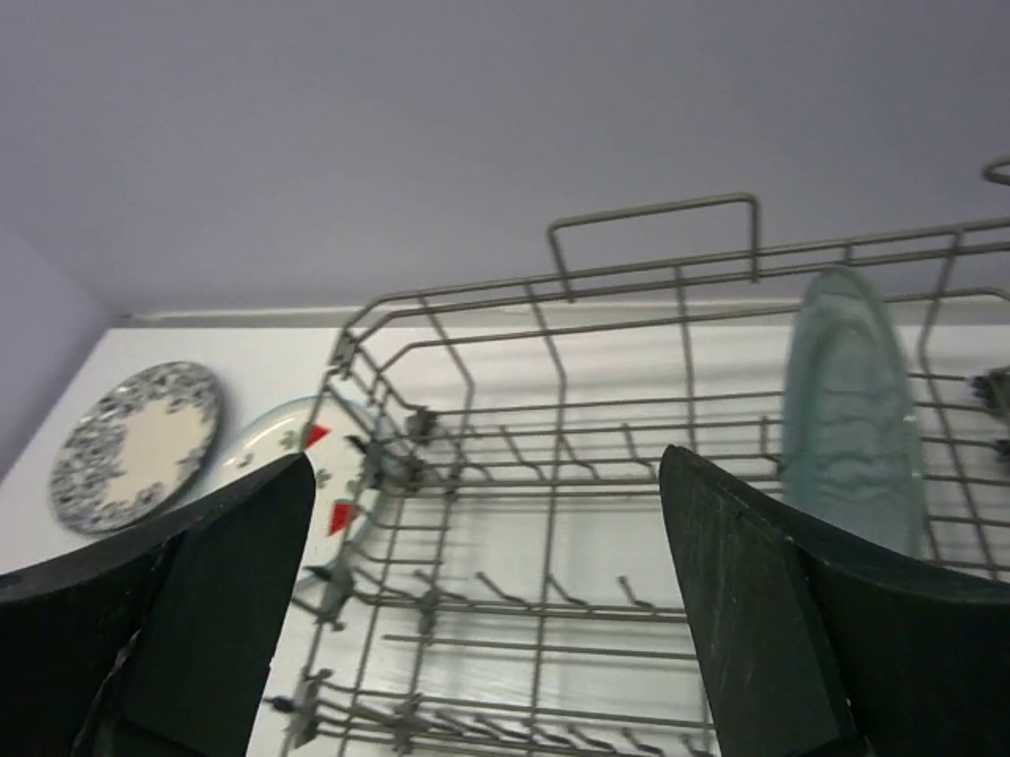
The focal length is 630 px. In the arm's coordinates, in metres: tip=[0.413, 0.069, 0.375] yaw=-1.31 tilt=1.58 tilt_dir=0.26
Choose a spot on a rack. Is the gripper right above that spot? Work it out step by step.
Rack: pixel (527, 421)
Where the gripper would land: (658, 738)
Error right in the picture ≈ -0.077 m
Error up in the picture ≈ 0.263 m
Picture right, in the arm's axes = (cos(yaw), sin(yaw)) = (cos(-1.31), sin(-1.31)) = (0.258, -0.966)
Picture up, in the arm's axes = (-sin(yaw), cos(yaw)) = (0.966, 0.258)
Move = error right · picture right + error up · picture up = -0.077 · (0.258, -0.966) + 0.263 · (0.966, 0.258) = (0.234, 0.142) m
Target = tip + move = (0.413, 0.069) + (0.234, 0.142) = (0.647, 0.211) m
Length of the move = √(0.234² + 0.142²) = 0.274 m
Lined up (within 0.02 m)? 0.274 ≥ 0.02, so no
